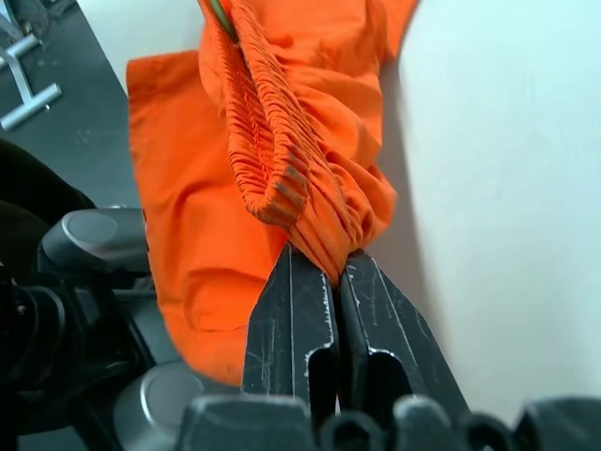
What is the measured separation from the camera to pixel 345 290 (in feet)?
0.228

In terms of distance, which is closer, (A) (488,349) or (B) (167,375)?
(A) (488,349)

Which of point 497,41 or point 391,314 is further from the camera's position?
point 497,41

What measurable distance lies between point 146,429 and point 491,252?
0.307 meters

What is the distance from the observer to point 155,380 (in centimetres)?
34.1

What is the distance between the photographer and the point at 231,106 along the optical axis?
102 millimetres

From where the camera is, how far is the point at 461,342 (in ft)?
0.696

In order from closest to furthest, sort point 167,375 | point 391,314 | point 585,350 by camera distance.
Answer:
1. point 391,314
2. point 585,350
3. point 167,375

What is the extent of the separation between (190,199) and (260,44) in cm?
11.4

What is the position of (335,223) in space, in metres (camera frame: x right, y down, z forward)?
(0.008, 0.000, 0.075)

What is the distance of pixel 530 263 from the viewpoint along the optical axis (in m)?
0.219

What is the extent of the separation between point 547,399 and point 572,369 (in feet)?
0.636

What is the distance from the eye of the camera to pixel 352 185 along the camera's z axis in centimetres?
8.9

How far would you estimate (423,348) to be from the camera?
6.1cm

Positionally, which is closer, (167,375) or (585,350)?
(585,350)

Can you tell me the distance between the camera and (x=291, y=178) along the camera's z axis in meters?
0.075

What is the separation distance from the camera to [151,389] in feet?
1.091

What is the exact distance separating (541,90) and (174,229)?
0.822 ft

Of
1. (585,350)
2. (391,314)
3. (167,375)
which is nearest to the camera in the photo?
(391,314)

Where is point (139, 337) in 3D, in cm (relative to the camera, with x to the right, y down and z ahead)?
(-16.6, 12.0, 38.7)

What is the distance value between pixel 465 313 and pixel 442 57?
0.176 metres

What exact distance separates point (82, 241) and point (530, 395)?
459 millimetres

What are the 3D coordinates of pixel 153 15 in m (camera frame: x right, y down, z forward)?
(-0.160, -0.232, 0.408)
